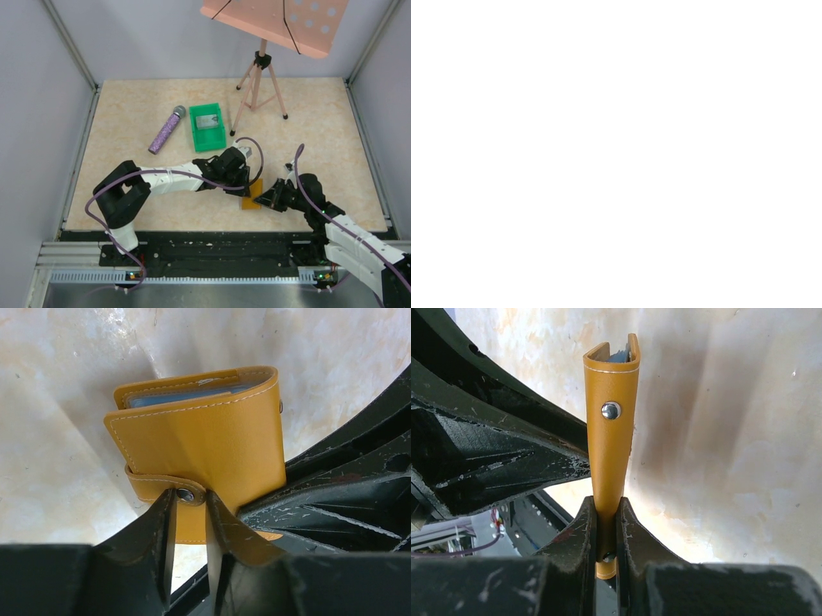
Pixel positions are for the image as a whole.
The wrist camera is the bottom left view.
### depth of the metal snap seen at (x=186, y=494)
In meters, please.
0.140 m

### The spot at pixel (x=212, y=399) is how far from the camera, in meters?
0.110 m

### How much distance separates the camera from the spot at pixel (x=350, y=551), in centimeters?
15.3 cm

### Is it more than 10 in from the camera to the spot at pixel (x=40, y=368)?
Nope

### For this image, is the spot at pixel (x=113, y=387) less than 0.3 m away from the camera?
Yep

